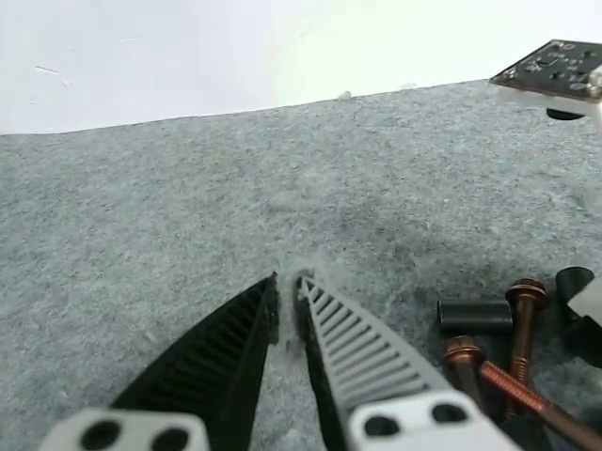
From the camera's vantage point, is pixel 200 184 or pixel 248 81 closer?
pixel 200 184

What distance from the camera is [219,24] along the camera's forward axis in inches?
16.08

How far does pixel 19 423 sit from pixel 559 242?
1.060ft

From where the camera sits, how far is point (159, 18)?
40.9 cm

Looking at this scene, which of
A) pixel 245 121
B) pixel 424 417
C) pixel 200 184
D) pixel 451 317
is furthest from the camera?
pixel 245 121

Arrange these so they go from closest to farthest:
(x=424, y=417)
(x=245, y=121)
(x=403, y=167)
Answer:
(x=424, y=417), (x=403, y=167), (x=245, y=121)

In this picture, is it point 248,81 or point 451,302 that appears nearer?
point 451,302

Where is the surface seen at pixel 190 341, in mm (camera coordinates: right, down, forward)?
(-26, 27, 101)

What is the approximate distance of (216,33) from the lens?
1.359ft

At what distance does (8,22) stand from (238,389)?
1.639 feet

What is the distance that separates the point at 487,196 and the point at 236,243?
0.588 ft

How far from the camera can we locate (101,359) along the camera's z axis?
251 mm

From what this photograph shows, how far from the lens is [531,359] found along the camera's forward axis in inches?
8.11

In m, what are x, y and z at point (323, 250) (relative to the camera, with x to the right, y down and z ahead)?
(0.015, 0.015, 0.285)

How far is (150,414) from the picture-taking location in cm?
7.2

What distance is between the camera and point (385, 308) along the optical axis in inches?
9.52

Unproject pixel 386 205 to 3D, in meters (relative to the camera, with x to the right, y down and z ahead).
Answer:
(0.062, -0.016, 0.307)

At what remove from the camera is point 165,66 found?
44.1cm

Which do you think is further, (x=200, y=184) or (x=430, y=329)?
(x=200, y=184)

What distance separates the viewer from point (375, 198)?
315 millimetres

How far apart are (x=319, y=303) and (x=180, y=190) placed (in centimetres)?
27.8

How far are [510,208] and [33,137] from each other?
513 millimetres

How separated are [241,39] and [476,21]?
8.67 inches
